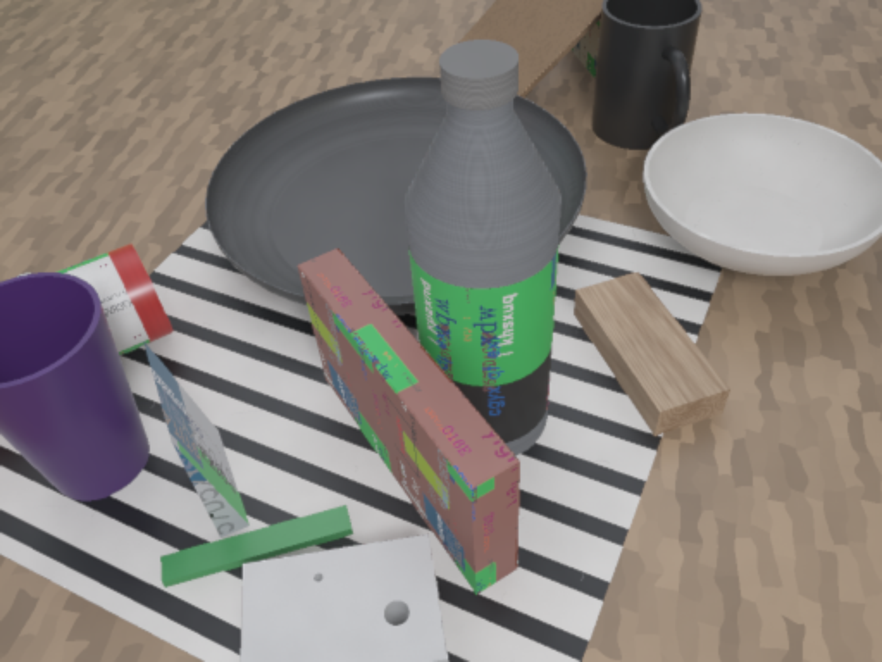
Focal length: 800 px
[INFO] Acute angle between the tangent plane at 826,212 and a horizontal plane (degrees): 31
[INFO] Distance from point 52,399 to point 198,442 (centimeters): 7.1
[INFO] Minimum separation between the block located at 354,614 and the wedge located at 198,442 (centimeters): 3.8
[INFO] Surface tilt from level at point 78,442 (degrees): 84
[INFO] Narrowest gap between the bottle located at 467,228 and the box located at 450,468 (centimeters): 0.9
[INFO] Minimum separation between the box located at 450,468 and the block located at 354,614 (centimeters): 0.9
